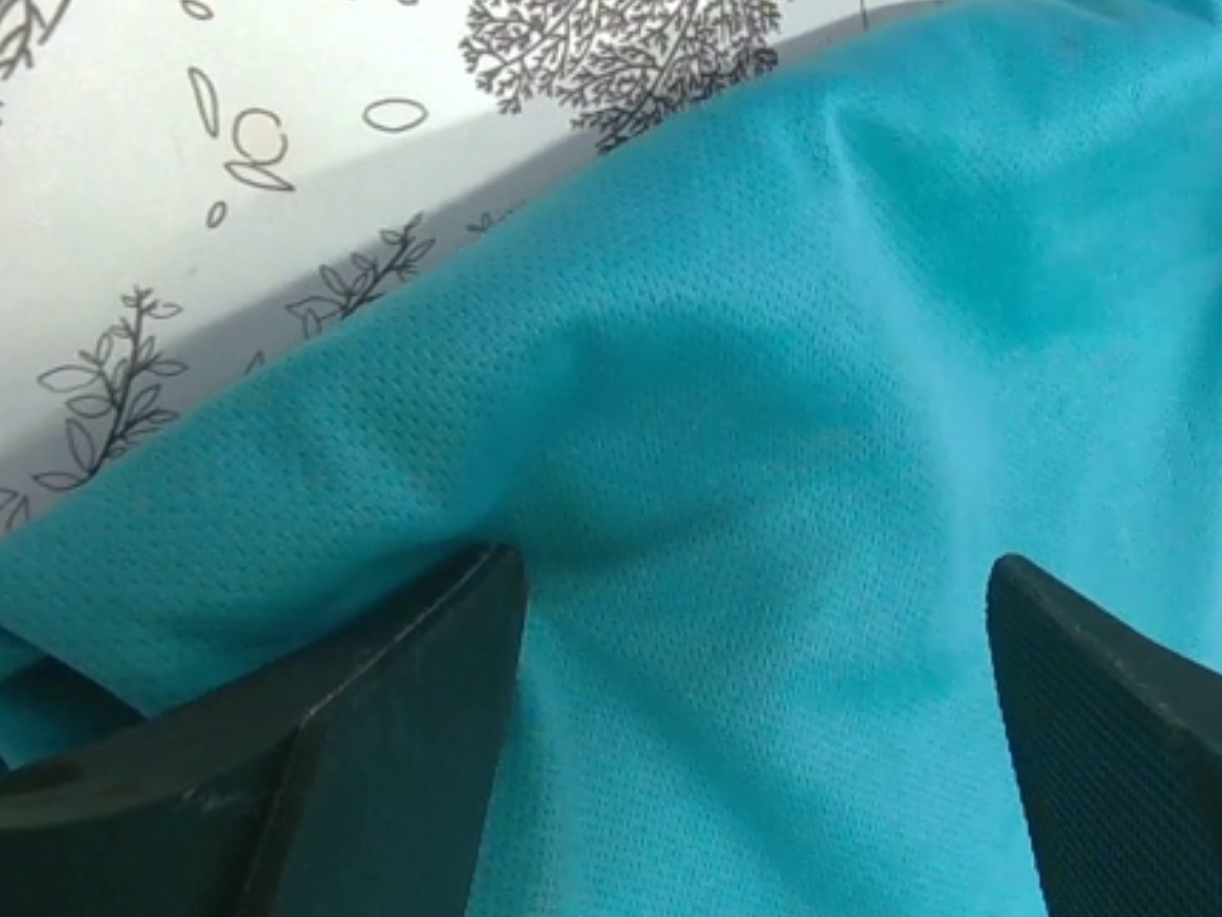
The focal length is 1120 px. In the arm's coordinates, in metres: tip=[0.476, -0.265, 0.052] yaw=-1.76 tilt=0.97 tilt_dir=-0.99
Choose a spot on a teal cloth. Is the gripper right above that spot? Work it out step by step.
Teal cloth: at (895, 323)
Going straight down, the gripper lands at: (685, 553)
Offset right in the picture ≈ 0.032 m
Offset up in the picture ≈ 0.030 m
Picture right, in the arm's axes = (cos(yaw), sin(yaw)) = (cos(-1.76), sin(-1.76)) = (-0.188, -0.982)
Picture up, in the arm's axes = (-sin(yaw), cos(yaw)) = (0.982, -0.188)
Move = offset right × picture right + offset up × picture up = 0.032 × (-0.188, -0.982) + 0.030 × (0.982, -0.188) = (0.023, -0.037) m
Target = tip + move = (0.476, -0.265) + (0.023, -0.037) = (0.499, -0.302) m
Distance to move = √(0.023² + (-0.037)²) = 0.044 m
Lined up (within 0.02 m)? 0.044 ≥ 0.02, so no
